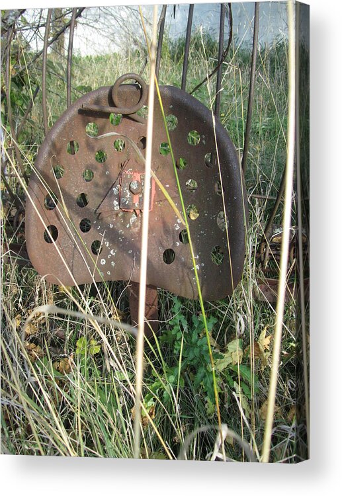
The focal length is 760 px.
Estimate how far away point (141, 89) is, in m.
1.498
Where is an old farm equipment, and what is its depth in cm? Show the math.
Position in the image: (115, 191)
Edges: (36, 163), (242, 227)
Size in the image = √((242 − 36)² + (227 − 163)²) = 216 px
Actual size ≈ 43.6 cm
Depth = focal length × actual size / size in the image = 760 × 43.6 / 216 = 153.4 cm
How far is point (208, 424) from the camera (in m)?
1.561
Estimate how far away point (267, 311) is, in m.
1.624
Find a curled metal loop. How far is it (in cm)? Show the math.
Position in the image: (118, 102)
Edges: (83, 110), (147, 89)
Size in the image = √((147 − 83)² + (110 − 89)²) = 67 px
Actual size ≈ 13.1 cm
Depth = focal length × actual size / size in the image = 760 × 13.1 / 67 = 148.6 cm
